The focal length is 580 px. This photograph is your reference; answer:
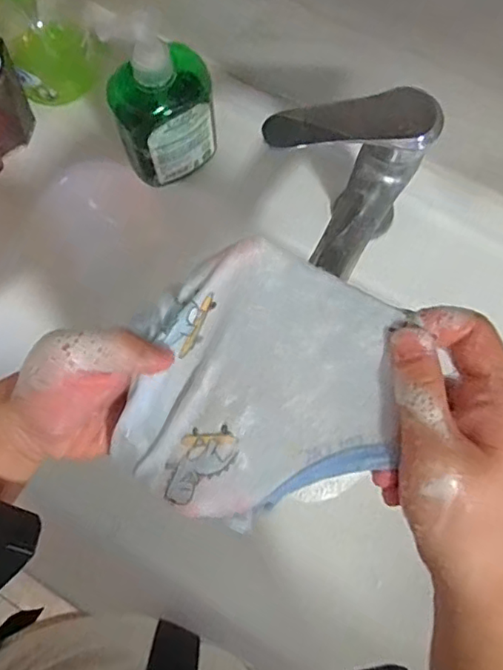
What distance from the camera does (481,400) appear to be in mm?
265

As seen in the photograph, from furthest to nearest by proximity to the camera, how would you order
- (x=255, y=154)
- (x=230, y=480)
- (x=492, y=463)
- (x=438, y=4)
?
(x=255, y=154) → (x=438, y=4) → (x=230, y=480) → (x=492, y=463)

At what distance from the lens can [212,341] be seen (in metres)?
0.288

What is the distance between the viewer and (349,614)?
1.828ft

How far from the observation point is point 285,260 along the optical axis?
0.281 metres

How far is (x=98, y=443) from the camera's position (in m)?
0.314

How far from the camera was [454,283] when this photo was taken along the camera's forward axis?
566mm

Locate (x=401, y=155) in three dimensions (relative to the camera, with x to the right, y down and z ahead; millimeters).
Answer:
(103, -126, 412)

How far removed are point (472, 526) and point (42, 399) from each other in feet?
0.651

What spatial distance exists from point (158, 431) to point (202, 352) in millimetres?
46

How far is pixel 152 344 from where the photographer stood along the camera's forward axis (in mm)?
272

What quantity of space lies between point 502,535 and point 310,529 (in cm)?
36.0

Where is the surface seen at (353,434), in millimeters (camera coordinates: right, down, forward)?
(46, 46, 281)

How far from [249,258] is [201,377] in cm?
6.3

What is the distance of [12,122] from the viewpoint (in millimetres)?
515

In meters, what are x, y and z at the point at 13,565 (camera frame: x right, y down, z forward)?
(-0.117, 0.112, 0.280)

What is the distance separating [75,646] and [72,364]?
22.2 centimetres

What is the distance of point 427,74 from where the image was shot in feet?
1.452

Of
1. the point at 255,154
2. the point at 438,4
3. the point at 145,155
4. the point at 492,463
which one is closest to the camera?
the point at 492,463

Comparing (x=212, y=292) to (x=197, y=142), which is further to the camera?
(x=197, y=142)

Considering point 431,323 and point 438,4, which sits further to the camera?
point 438,4

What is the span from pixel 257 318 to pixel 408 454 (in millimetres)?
91

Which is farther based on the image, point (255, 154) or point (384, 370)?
point (255, 154)
